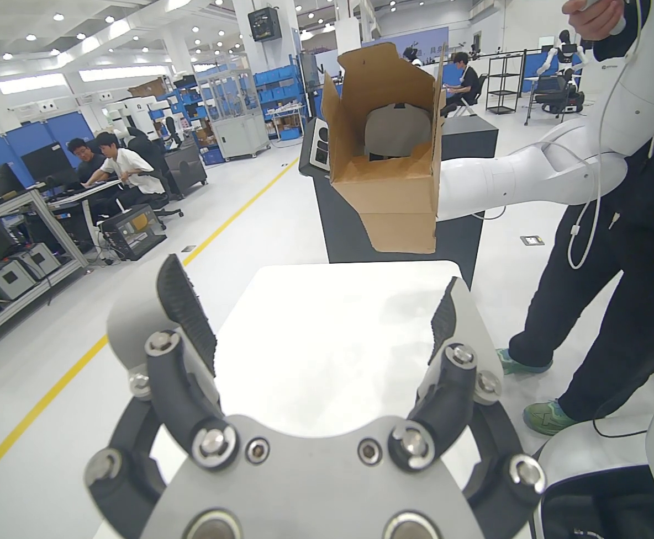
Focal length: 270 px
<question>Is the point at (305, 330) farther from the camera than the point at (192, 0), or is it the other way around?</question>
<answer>The point at (192, 0)</answer>
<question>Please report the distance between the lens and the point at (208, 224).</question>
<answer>Approx. 296 cm</answer>
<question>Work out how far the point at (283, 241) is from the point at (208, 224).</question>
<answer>Approx. 119 cm</answer>
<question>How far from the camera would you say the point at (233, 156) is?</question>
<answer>Approx. 530 cm</answer>
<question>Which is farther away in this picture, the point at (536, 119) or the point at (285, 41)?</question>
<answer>The point at (285, 41)</answer>
